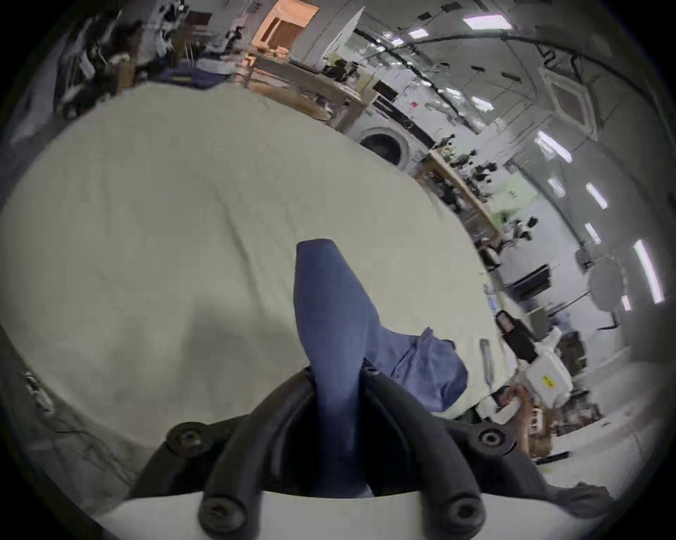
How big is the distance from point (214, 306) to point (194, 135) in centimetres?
40.5

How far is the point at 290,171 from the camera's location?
1.401 feet

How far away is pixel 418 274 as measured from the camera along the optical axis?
50.7cm

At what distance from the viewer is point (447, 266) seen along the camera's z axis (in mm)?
664

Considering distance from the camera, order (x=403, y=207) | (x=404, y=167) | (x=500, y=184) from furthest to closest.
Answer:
(x=500, y=184) → (x=404, y=167) → (x=403, y=207)

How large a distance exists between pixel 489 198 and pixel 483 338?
4668 mm

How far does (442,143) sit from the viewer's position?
5099mm

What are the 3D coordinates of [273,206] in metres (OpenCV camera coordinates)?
(-0.118, -0.118, 0.344)

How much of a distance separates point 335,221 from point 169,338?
36.5 cm

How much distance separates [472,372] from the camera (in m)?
0.453

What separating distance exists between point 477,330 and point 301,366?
2.145 feet

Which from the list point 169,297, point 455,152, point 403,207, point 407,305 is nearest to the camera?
point 169,297

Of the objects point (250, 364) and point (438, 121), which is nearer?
point (250, 364)

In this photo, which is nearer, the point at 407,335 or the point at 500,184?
the point at 407,335

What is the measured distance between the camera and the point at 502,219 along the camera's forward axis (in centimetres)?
318.5

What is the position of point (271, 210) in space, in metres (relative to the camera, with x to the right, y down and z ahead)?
(-0.120, -0.108, 0.336)

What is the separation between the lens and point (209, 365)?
17.7cm

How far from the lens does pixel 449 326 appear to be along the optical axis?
478 mm

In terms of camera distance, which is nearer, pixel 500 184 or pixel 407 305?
pixel 407 305

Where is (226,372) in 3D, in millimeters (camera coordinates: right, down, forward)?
(-125, 114, 183)

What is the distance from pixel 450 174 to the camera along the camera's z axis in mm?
1366

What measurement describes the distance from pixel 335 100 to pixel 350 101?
0.112m

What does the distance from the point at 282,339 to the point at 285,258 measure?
12.5 cm
